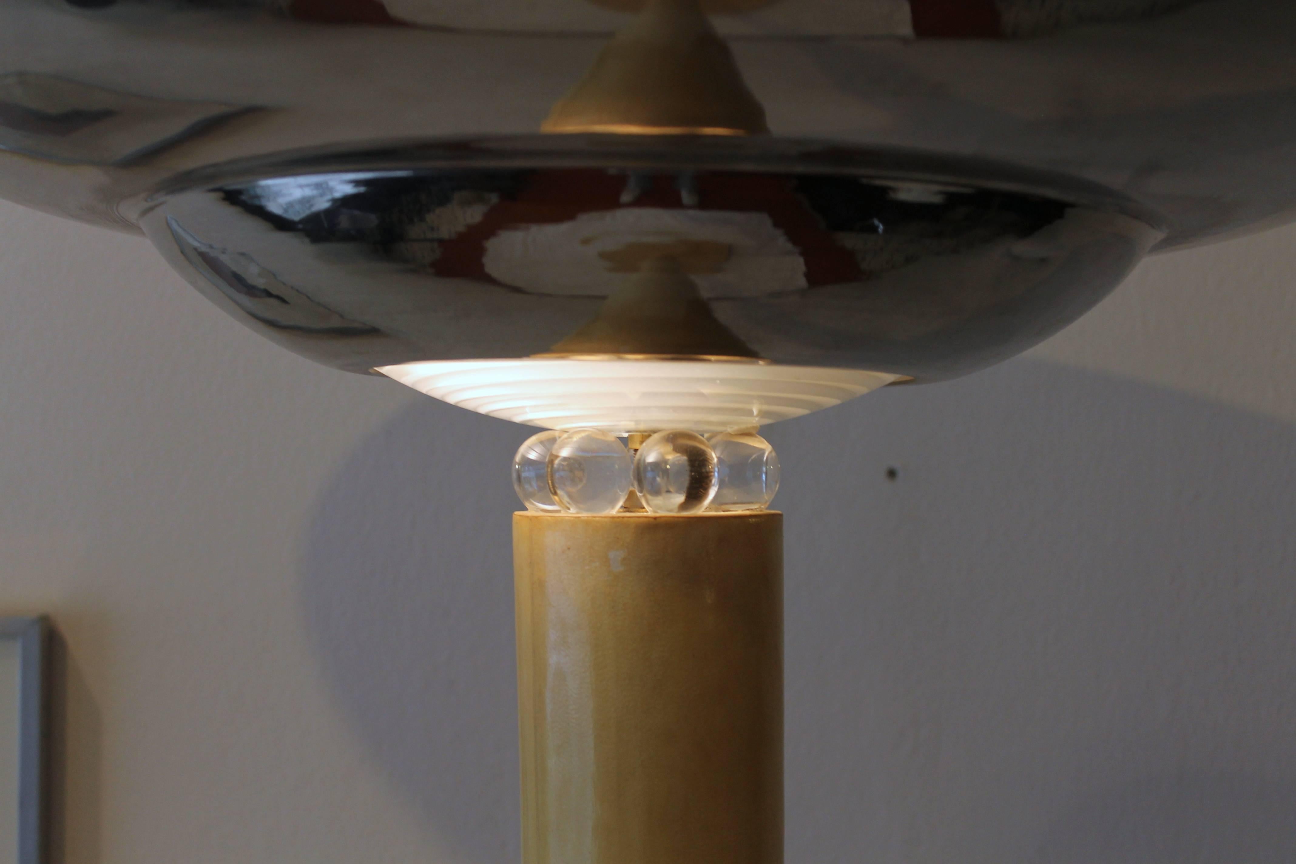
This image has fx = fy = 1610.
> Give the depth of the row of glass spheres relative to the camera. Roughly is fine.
Approximately 0.58 m.
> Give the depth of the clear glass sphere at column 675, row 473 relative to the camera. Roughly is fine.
Approximately 0.58 m.
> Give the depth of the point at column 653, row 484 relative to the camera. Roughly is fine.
Approximately 0.58 m.
